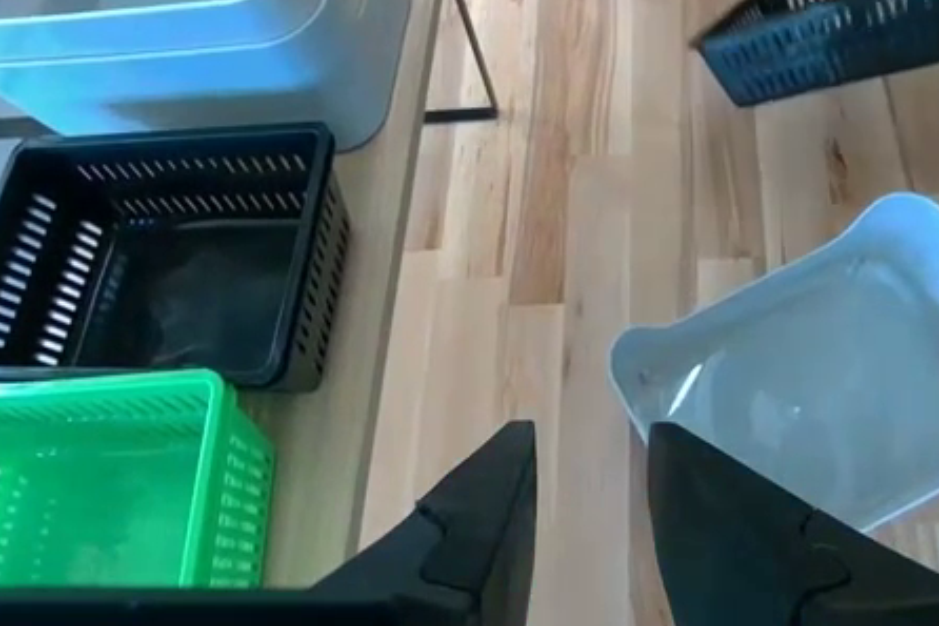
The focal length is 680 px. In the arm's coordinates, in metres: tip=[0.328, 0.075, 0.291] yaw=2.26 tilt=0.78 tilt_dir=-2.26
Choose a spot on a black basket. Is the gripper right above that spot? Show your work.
Black basket: pixel (161, 258)
Spot straight below the gripper: (664, 585)
Gap right in the picture ≈ -0.243 m
Gap up in the picture ≈ 0.153 m
Picture right, in the arm's axes = (cos(yaw), sin(yaw)) = (cos(2.26), sin(2.26)) = (-0.636, 0.772)
Picture up, in the arm's axes = (-sin(yaw), cos(yaw)) = (-0.772, -0.636)
Move = gap right × picture right + gap up × picture up = -0.243 × (-0.636, 0.772) + 0.153 × (-0.772, -0.636) = (0.036, -0.285) m
Target = tip + move = (0.328, 0.075) + (0.036, -0.285) = (0.364, -0.210) m
Length of the move = √(0.036² + (-0.285)²) = 0.287 m
Lined up (within 0.02 m)? 0.287 ≥ 0.02, so no
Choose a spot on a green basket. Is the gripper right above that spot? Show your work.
Green basket: pixel (85, 481)
Spot straight below the gripper: (664, 585)
Gap right in the picture ≈ -0.249 m
Gap up in the picture ≈ 0.036 m
Picture right, in the arm's axes = (cos(yaw), sin(yaw)) = (cos(2.26), sin(2.26)) = (-0.636, 0.772)
Picture up, in the arm's axes = (-sin(yaw), cos(yaw)) = (-0.772, -0.636)
Move = gap right × picture right + gap up × picture up = -0.249 × (-0.636, 0.772) + 0.036 × (-0.772, -0.636) = (0.131, -0.215) m
Target = tip + move = (0.328, 0.075) + (0.131, -0.215) = (0.459, -0.140) m
Length of the move = √(0.131² + (-0.215)²) = 0.252 m
Lined up (within 0.02 m)? 0.252 ≥ 0.02, so no
